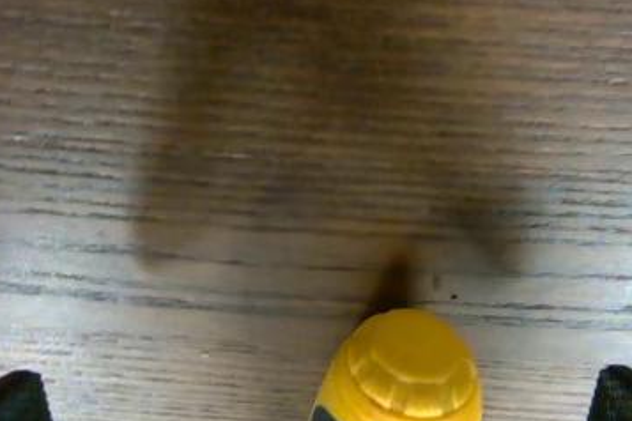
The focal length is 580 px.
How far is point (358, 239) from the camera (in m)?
0.11
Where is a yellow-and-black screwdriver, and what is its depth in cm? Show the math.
Position in the image: (399, 404)
Edge pixels: (314, 410), (480, 410)
Apparent span = 480 - 314 = 166 px
Physical span ~ 2.7 cm
Distance = focal length * physical span / apparent span = 580 * 2.7 / 166 = 9.4 cm
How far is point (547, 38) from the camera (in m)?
0.09
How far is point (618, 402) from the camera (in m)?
0.09
